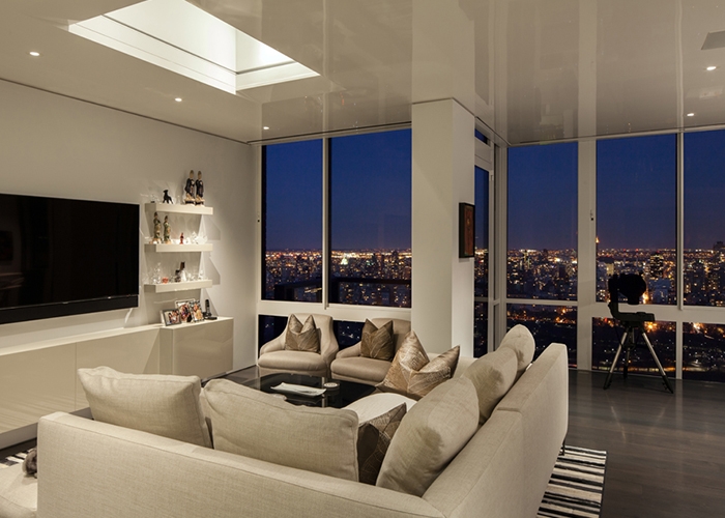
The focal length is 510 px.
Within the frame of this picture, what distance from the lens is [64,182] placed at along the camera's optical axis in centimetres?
432

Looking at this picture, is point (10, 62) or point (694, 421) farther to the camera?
point (694, 421)

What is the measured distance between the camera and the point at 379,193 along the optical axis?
6090mm

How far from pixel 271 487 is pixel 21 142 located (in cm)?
375

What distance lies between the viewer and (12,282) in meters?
3.87

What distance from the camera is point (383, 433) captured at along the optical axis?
74.2 inches

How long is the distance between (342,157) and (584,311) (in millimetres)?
3441

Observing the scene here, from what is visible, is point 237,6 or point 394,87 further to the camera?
point 394,87

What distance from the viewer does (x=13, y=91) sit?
12.9ft

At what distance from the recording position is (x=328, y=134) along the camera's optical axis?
235 inches

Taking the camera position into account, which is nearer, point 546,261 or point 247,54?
point 247,54

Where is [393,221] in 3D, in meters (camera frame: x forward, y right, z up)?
(6.03, 0.36, 0.44)

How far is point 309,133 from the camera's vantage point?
19.5 ft

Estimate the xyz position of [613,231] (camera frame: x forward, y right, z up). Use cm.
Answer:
(607, 296, 32)

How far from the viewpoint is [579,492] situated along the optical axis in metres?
2.99

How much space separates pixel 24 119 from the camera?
13.2ft

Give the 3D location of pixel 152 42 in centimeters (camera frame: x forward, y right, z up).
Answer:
(351, -143, 147)

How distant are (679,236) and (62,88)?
6.25m

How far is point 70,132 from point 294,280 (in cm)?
303

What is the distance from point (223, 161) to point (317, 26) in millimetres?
3435

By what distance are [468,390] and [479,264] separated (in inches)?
162

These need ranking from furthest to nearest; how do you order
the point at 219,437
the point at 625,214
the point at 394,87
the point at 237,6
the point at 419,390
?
the point at 625,214
the point at 394,87
the point at 419,390
the point at 237,6
the point at 219,437

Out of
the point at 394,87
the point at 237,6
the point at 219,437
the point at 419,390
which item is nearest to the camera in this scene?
the point at 219,437
